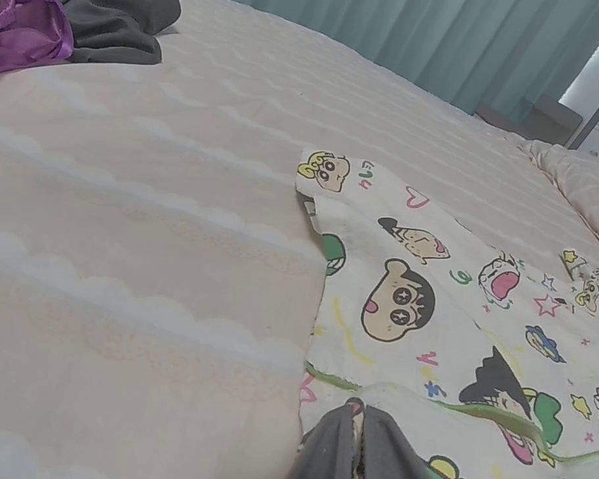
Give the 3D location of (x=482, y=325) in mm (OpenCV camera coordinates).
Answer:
(127, 62, 211)

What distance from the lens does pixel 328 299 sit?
0.184m

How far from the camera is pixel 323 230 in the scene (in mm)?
208

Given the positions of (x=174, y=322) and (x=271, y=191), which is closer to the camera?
(x=174, y=322)

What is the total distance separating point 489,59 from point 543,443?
1.668m

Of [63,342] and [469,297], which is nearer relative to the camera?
[63,342]

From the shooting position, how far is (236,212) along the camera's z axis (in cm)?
21.8

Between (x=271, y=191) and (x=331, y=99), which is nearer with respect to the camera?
(x=271, y=191)

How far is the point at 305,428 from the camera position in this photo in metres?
0.128

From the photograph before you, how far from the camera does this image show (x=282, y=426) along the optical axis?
125mm

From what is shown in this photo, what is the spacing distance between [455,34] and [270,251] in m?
1.524

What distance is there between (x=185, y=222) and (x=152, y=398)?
0.339 feet

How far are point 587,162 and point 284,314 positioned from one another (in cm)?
120.9

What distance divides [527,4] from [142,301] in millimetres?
1776

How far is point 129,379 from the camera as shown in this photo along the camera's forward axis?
0.122 metres

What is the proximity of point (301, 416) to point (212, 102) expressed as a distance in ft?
0.993

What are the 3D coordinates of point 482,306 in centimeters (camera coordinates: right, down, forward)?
(13.6, 5.1, 22.8)

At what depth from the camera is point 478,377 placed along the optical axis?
14.5 cm

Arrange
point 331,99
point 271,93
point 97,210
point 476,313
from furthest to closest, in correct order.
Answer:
point 331,99 → point 271,93 → point 476,313 → point 97,210

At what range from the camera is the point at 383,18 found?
122.0cm

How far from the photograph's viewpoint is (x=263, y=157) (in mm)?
285

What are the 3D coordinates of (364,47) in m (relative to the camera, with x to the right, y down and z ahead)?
(0.253, -0.818, 1.305)

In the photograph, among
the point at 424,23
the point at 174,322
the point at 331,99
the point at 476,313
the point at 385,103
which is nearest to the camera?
the point at 174,322
